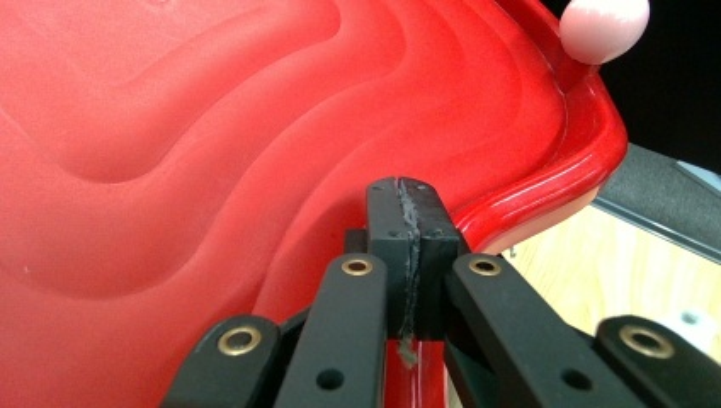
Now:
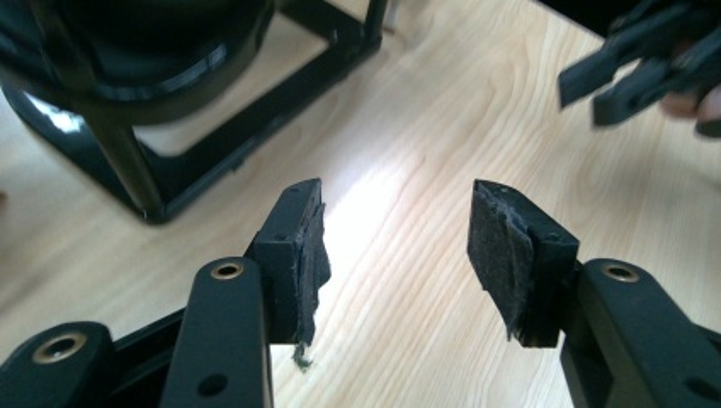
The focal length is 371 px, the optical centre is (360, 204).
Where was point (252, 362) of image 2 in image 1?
on the gripper
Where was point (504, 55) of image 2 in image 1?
[576, 294]
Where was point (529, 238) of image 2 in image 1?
on the gripper
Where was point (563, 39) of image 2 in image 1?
[633, 254]
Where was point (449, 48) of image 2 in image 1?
hidden
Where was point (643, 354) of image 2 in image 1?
on the gripper
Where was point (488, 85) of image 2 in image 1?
hidden
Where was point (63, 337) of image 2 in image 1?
on the gripper
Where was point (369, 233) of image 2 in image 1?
out of view
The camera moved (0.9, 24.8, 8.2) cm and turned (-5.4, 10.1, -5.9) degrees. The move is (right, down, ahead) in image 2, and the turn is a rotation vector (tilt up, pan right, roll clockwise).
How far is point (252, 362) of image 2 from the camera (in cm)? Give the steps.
In image 1: it moves with the camera, so can't triangulate
Depth by eye: about 5.1 cm
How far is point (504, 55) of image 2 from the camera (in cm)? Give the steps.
In image 1: (576, 294)
Lens distortion: small
With the camera's turn undone = (576, 294) rotated by (5.4, -10.1, 5.9) degrees = (485, 269)
Parallax in y = 269 - 55 = 214 px
Pixels from centre = 269 - 204 = 65 px
Depth = (focal length * move down - pixels from centre * move ahead) / parallax = (371 * 24.8 - 65 * 8.2) / 214 = (9200.8 - 533) / 214 = 8667.8 / 214 = 40.5 cm
